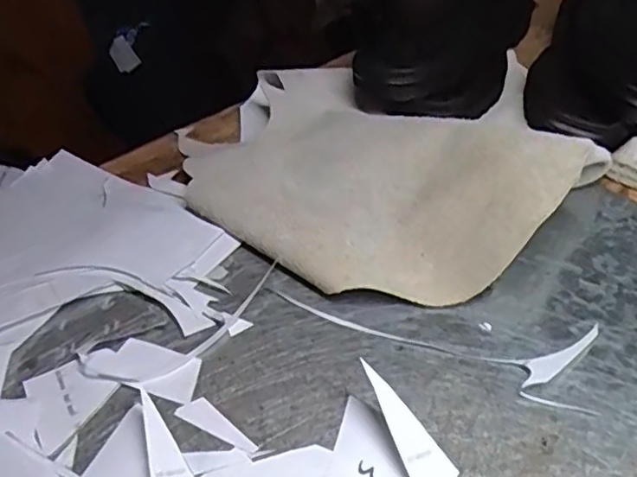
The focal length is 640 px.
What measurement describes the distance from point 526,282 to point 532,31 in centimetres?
41.7

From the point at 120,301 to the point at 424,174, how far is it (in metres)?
0.246

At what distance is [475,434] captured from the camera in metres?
0.349

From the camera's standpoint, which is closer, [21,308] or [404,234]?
[21,308]

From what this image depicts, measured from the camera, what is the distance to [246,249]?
18.42 inches

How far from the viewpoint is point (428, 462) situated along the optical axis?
0.328 m

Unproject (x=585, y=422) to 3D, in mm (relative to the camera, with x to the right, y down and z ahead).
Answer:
(146, 101, 351)

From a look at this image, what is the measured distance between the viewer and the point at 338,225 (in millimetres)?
475

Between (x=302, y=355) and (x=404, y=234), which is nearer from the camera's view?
(x=302, y=355)

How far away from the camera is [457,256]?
0.437 meters

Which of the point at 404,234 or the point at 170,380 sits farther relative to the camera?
the point at 404,234

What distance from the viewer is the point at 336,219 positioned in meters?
0.483

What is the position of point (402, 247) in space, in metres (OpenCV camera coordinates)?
(0.060, 0.007, 0.458)

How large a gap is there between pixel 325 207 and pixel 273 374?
0.159m

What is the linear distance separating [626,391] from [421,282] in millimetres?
138

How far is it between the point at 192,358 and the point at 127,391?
0.042 meters

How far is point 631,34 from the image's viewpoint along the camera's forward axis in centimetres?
60.8

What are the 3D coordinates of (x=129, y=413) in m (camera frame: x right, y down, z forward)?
(-0.107, 0.099, 0.363)

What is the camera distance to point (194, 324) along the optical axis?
41.3 cm

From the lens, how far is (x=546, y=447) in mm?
341

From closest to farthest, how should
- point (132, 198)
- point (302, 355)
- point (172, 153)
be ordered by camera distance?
point (302, 355) → point (132, 198) → point (172, 153)

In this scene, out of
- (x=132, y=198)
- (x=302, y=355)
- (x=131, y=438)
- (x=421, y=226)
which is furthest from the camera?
(x=132, y=198)

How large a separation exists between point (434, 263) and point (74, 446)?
253 millimetres
